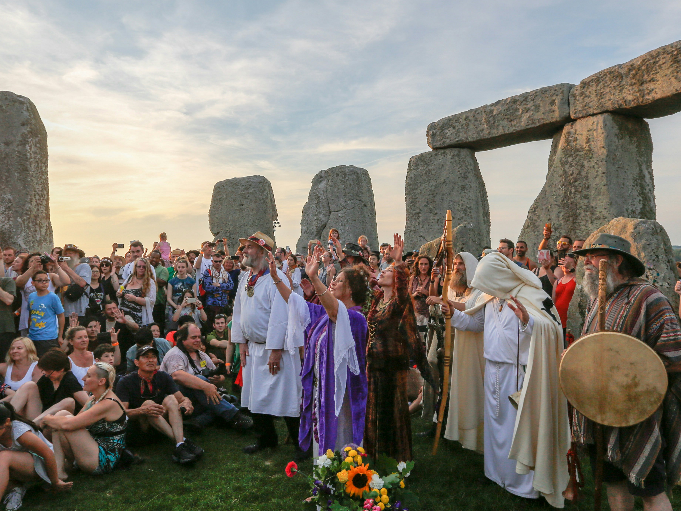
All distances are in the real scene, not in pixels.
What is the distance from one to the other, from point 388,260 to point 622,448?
379 centimetres

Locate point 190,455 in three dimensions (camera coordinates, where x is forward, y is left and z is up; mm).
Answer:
(4922, 1483, -1971)

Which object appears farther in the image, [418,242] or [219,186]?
[219,186]

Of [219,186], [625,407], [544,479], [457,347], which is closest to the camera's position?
[625,407]

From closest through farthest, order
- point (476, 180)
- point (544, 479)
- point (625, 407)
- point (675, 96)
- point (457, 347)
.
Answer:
point (625, 407)
point (544, 479)
point (457, 347)
point (675, 96)
point (476, 180)

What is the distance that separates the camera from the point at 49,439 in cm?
458

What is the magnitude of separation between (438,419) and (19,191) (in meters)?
7.66

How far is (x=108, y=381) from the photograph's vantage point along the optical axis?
15.6 feet

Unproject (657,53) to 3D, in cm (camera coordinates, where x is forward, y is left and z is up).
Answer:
(791, -458, 293)

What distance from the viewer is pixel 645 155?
884 centimetres

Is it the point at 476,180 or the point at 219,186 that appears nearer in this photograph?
the point at 476,180

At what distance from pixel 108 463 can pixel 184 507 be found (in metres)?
1.15

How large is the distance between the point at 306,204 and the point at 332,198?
966 mm

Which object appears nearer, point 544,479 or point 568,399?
point 568,399

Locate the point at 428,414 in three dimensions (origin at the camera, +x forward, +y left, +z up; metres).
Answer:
(6.01, -1.01, -1.85)

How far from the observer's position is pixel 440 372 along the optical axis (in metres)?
5.95

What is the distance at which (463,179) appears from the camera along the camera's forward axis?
10668mm

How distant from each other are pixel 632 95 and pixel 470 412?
6.03 meters

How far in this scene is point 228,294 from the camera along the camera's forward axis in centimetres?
904

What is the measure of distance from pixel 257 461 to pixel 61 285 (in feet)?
12.7

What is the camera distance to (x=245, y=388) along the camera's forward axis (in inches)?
212

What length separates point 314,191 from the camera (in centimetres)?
1531

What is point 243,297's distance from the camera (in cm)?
532
